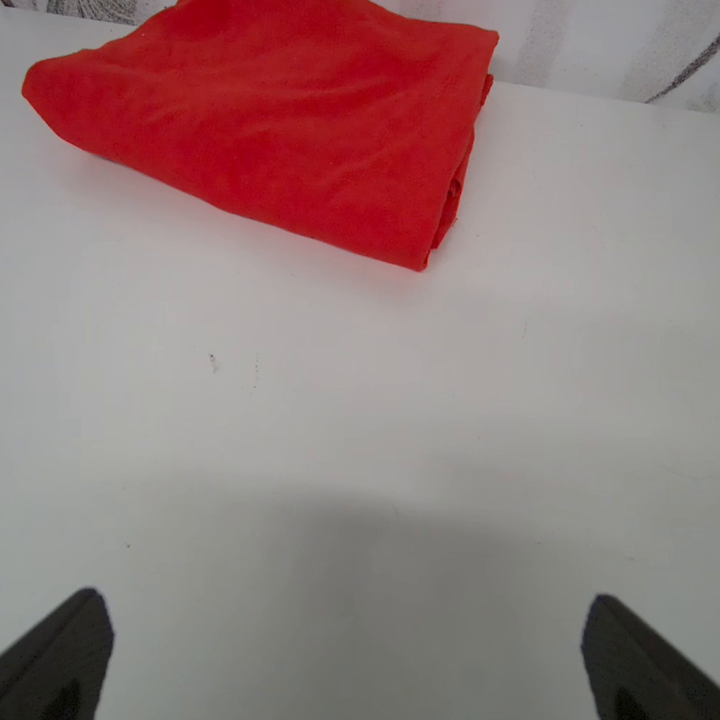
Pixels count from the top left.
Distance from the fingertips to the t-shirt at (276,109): 258 millimetres.
